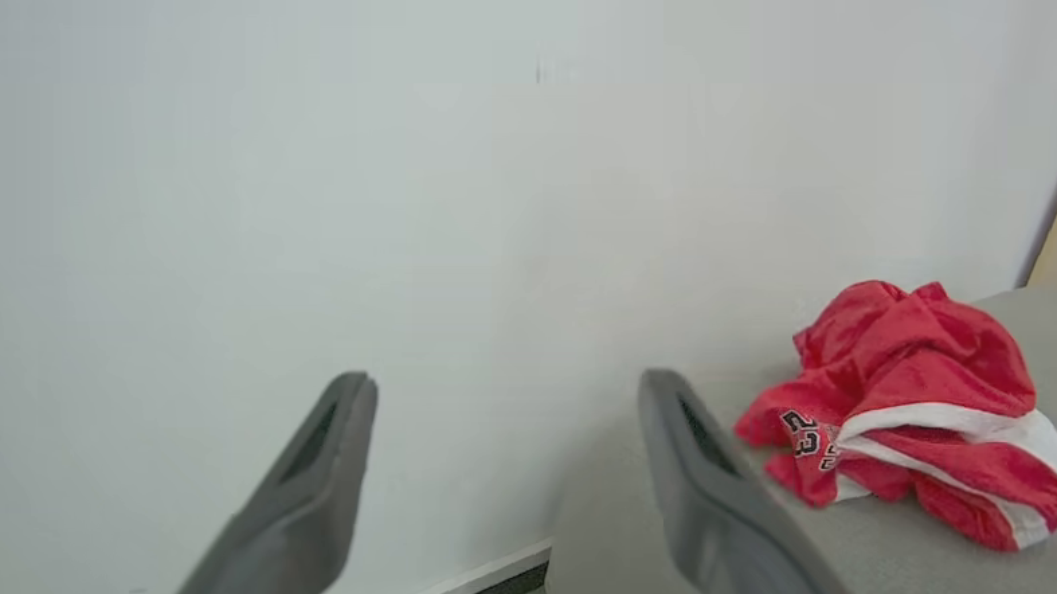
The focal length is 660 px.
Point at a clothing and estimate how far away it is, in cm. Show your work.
Pixel: (905, 414)
Edge pixels: (885, 497), (1000, 326)
Size in the image = √((1000 - 885)² + (497 - 326)²) = 206 px
True size ≈ 15.1 cm
Depth = focal length × true size / size in the image = 660 × 15.1 / 206 = 48.4 cm
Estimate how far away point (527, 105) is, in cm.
55.6
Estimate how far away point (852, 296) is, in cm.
55.8
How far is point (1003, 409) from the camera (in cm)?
45.4
